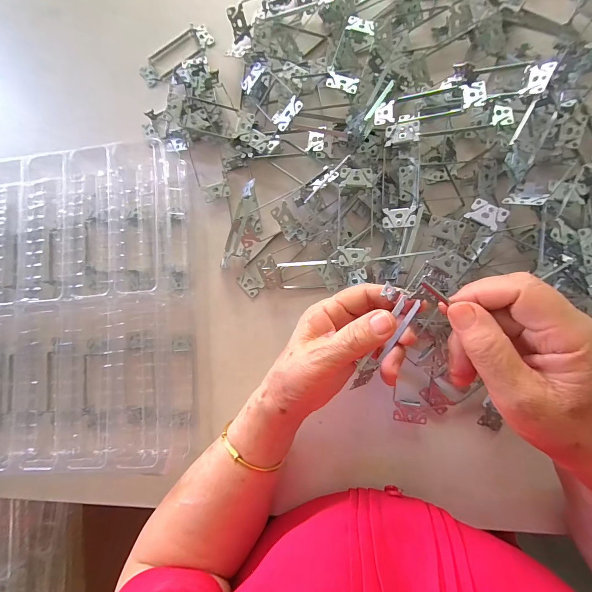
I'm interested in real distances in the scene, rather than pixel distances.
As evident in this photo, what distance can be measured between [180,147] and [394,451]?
0.433 m

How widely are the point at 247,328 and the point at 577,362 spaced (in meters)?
0.284

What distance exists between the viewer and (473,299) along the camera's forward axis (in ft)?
0.628

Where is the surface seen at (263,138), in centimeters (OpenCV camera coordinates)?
(-3.8, -18.5, 34.9)

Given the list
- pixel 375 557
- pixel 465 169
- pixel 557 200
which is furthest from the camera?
pixel 465 169

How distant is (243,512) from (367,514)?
0.388 feet

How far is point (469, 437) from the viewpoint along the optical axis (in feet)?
1.002

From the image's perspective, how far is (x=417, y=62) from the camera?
1.076 feet

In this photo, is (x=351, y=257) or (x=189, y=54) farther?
(x=189, y=54)

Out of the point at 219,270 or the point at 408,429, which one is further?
the point at 219,270

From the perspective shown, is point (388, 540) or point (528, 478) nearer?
point (388, 540)

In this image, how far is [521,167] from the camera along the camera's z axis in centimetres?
29.5

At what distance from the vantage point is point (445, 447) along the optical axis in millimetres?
311

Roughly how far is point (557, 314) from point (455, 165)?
0.235 metres

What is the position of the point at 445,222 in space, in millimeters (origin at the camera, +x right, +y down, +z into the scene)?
(150, -73, 298)

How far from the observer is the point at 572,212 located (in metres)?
0.288

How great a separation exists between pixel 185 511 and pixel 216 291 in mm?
221

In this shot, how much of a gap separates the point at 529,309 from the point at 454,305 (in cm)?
3.9

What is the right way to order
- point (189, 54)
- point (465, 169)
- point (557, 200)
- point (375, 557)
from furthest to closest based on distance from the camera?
point (189, 54), point (465, 169), point (557, 200), point (375, 557)

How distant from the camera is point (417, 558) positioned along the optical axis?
0.676 ft

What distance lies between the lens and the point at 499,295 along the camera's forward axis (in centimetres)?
18.3

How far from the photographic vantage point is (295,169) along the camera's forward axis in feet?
1.222

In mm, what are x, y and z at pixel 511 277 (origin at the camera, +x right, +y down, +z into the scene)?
(132, -11, 182)
